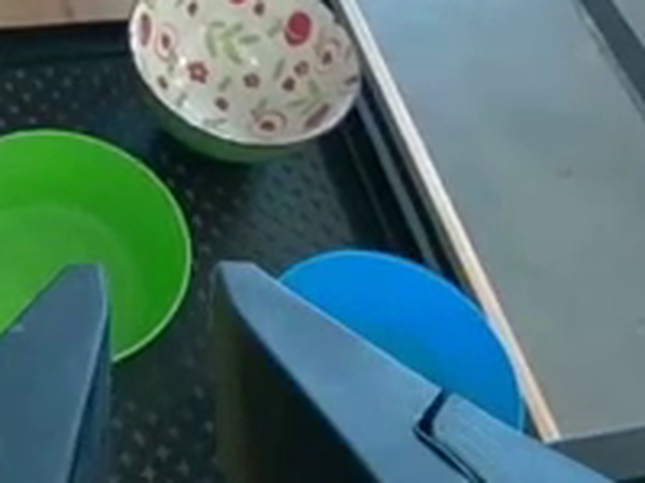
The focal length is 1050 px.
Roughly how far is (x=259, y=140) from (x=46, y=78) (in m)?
0.119

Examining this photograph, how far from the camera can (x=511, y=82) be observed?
1924 millimetres

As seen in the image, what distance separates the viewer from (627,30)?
2103mm

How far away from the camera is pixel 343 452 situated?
7.5 cm

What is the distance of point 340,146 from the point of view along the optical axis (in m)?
0.581

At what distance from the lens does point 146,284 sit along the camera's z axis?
18.54 inches

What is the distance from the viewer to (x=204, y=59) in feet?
1.817

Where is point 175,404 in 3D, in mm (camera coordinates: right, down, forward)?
(-66, 72, 472)

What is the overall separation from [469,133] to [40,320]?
1.759 metres

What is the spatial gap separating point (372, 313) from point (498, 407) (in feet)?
0.206

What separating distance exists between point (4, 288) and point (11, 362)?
40.7 centimetres

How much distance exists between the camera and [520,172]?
1.807 meters

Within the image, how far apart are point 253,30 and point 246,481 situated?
48.3 cm

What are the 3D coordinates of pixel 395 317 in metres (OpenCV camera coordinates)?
(0.029, 0.032, 0.482)

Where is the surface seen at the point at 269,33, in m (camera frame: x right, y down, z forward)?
(-0.029, -0.111, 0.560)

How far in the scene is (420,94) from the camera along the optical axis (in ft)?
6.035

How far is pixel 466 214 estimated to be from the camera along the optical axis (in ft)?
5.634
